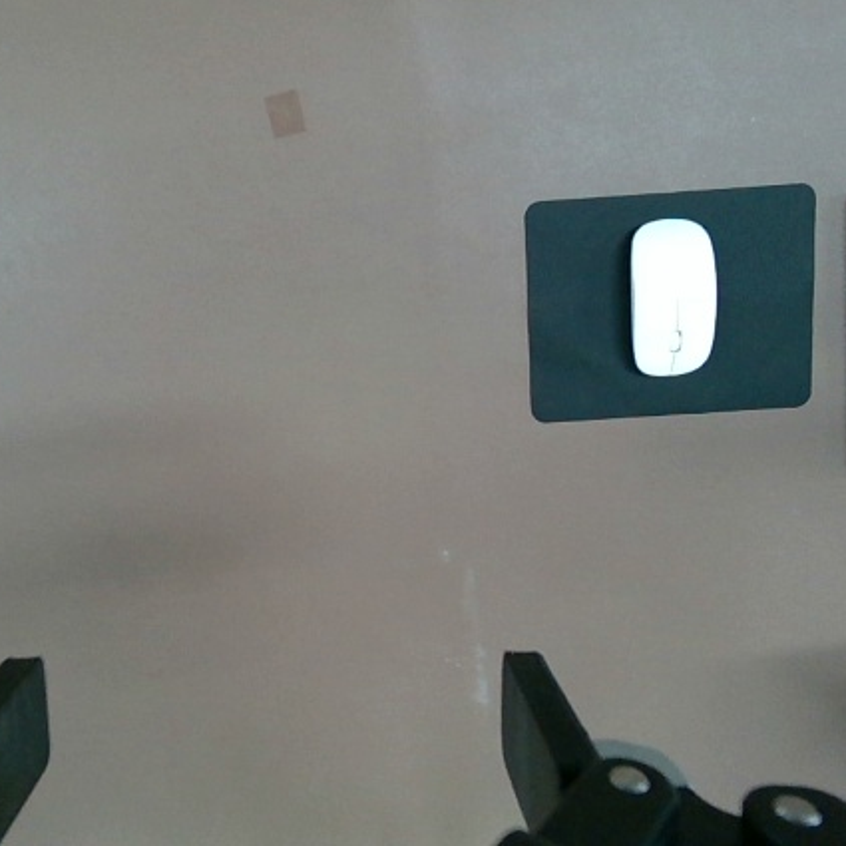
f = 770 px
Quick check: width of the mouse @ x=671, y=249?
5.8 centimeters

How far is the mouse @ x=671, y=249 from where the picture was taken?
54.1 centimeters

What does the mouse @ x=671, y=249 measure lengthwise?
11.0 centimeters

